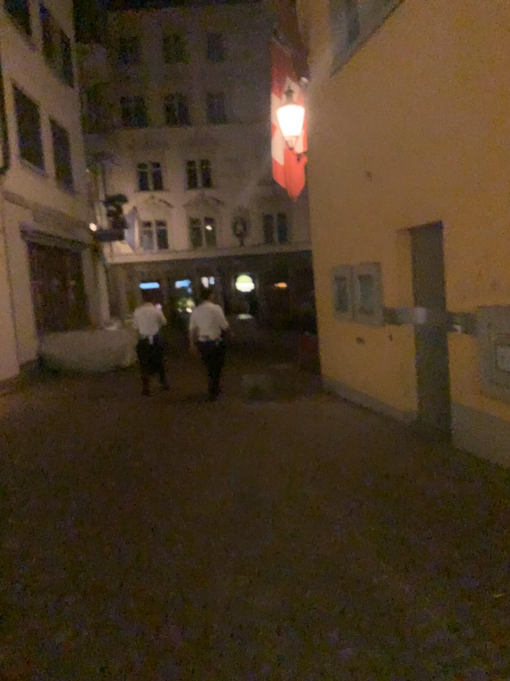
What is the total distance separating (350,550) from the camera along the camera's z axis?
10.6ft

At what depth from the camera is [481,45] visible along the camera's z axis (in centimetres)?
421

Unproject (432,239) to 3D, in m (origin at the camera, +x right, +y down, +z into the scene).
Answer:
(1.50, -0.78, 4.79)

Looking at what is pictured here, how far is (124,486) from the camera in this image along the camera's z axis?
14.3 feet

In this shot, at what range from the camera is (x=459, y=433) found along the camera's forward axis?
4797 mm

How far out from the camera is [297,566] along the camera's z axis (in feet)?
10.1

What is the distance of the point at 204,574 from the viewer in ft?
10.0

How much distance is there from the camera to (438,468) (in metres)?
4.43

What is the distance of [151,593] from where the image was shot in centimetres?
286

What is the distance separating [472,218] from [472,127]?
0.69 metres

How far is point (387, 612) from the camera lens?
2613mm

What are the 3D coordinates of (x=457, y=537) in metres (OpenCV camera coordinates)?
(1.17, 1.17, 3.28)

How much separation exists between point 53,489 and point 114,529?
92 centimetres

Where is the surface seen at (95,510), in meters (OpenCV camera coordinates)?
(-1.09, 1.22, 3.93)

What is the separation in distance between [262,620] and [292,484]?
71.6 inches

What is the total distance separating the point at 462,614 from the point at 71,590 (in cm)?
190

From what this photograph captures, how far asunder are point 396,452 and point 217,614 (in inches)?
108
